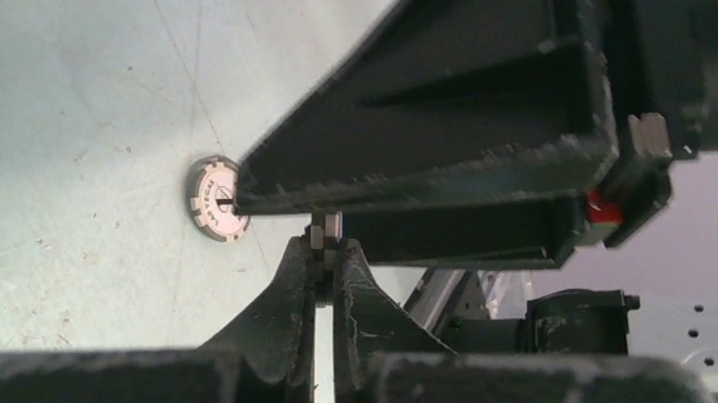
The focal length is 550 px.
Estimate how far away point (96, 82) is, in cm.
23.1
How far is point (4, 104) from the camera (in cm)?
19.7
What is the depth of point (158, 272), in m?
0.242
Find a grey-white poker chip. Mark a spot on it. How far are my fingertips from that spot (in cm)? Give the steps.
Where the fingertips would meet: pixel (327, 251), depth ~ 14.9 cm
Grey-white poker chip: pixel (215, 171), depth ~ 27.3 cm
Forward = object depth - fingertip depth = 27.3 - 14.9 = 12.4 cm
Right of the fingertips ~ -5.7 cm
Down from the fingertips ~ -2.5 cm
Total distance = sqrt(forward**2 + right**2 + down**2) = sqrt(12.4**2 + (-5.7)**2 + (-2.5)**2) = 13.9 cm
